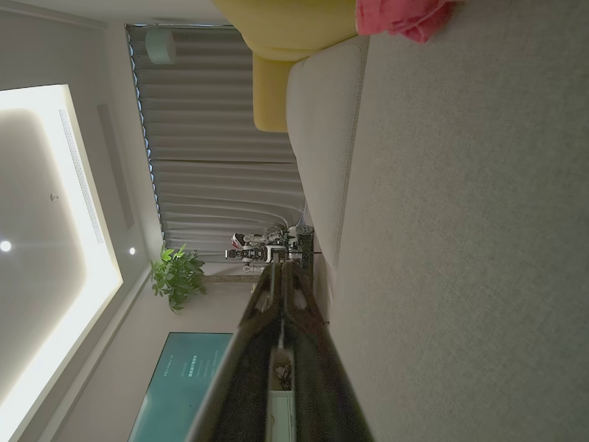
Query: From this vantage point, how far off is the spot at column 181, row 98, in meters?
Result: around 3.49 meters
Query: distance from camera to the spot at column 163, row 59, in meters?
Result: around 3.09 meters
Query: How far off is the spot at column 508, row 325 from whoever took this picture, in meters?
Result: around 0.17 meters
